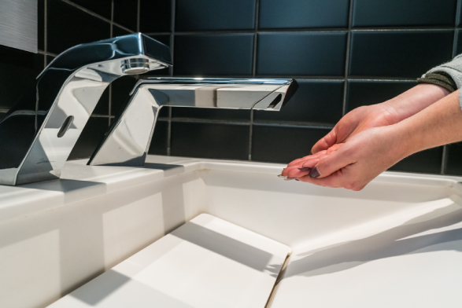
Q1. what depth is the glossy black tile at 398,52 at
Measure in cm. Return JSON.
A1. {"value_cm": 72.8}

Q2. Need the glossy black tile at 398,52's length. Measure in cm. Return JSON.
A2. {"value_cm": 19.5}

